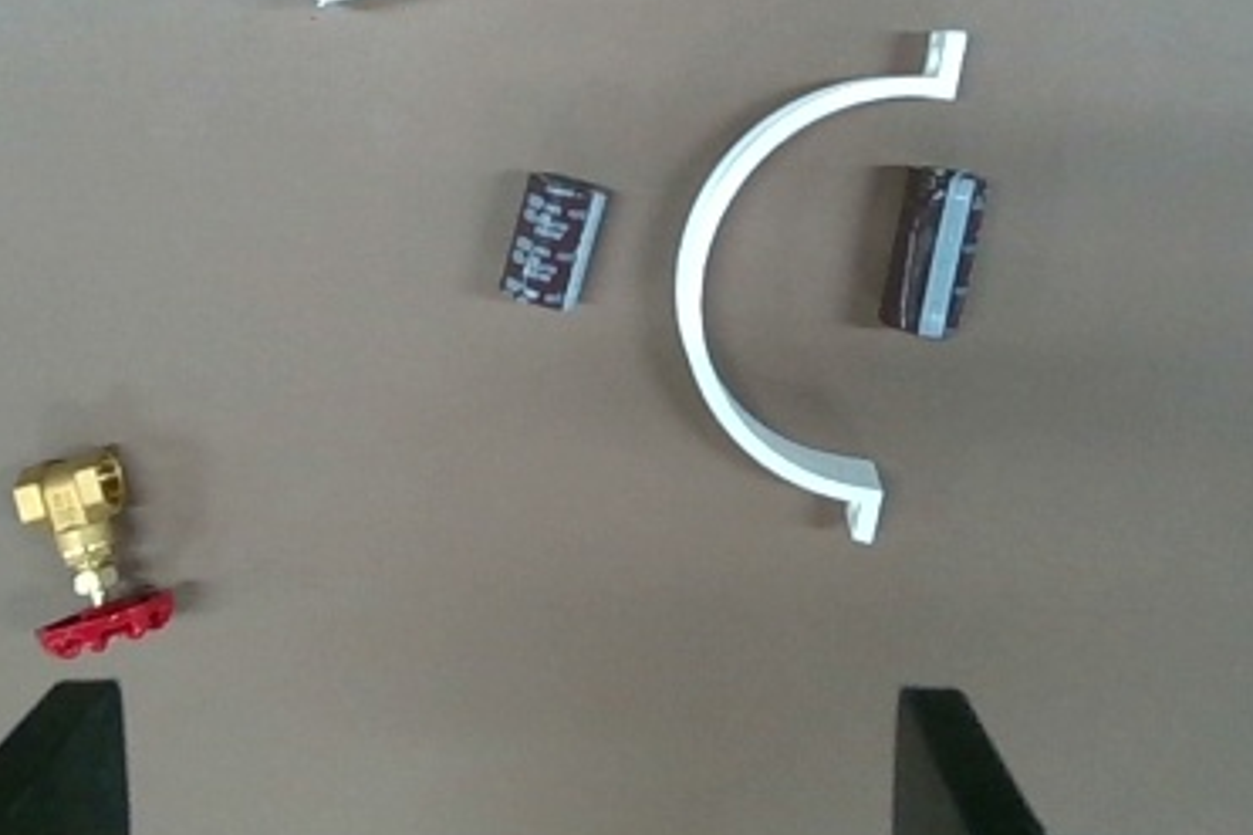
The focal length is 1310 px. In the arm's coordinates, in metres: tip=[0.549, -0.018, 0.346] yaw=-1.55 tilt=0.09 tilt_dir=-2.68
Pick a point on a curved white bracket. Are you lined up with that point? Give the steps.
Curved white bracket: pixel (846, 478)
Where the gripper would land: (528, 283)
Offset right in the picture ≈ 0.121 m
Offset up in the picture ≈ -0.083 m
Picture right, in the arm's axes = (cos(yaw), sin(yaw)) = (cos(-1.55), sin(-1.55)) = (0.021, -1.000)
Picture up, in the arm's axes = (-sin(yaw), cos(yaw)) = (1.000, 0.021)
Move = offset right × picture right + offset up × picture up = 0.121 × (0.021, -1.000) + (-0.083) × (1.000, 0.021) = (-0.080, -0.123) m
New position = tip + move = (0.549, -0.018) + (-0.080, -0.123) = (0.469, -0.141) m
Length of the move = √((-0.080)² + (-0.123)²) = 0.147 m
Lined up (within 0.02 m)? 0.147 ≥ 0.02, so no
